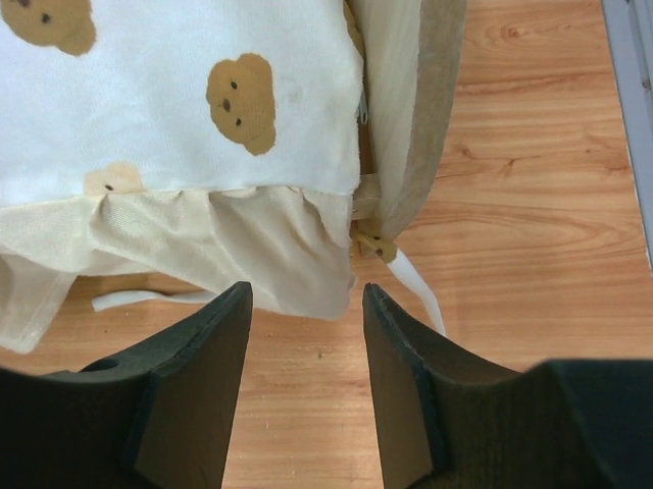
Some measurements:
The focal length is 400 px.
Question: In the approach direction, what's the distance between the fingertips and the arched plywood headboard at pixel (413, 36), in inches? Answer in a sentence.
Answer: To be level with the arched plywood headboard at pixel (413, 36), the gripper must still advance 1.6 inches.

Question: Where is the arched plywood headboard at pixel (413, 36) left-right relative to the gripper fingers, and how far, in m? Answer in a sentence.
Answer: Seen from the wrist camera, the arched plywood headboard at pixel (413, 36) is offset from the fingertips by 0.033 metres to the right.

